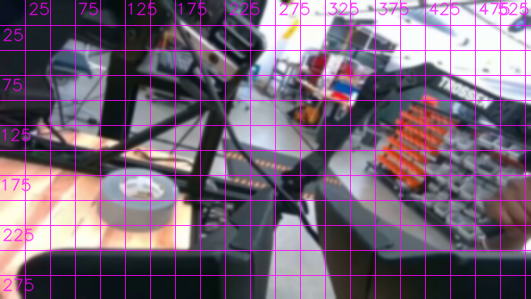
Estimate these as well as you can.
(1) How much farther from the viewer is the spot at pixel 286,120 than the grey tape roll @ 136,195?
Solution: 4.14 m
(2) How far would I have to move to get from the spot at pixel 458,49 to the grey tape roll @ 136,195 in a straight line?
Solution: 5.58 m
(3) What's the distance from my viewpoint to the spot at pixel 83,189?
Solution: 0.52 m
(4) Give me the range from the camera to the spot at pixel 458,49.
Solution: 4.48 m
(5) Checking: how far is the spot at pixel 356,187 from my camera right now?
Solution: 3.28 m
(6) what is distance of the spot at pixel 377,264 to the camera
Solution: 0.06 m
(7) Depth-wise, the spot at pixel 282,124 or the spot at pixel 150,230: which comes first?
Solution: The spot at pixel 150,230
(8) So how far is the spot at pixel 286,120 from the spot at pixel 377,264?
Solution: 4.63 m
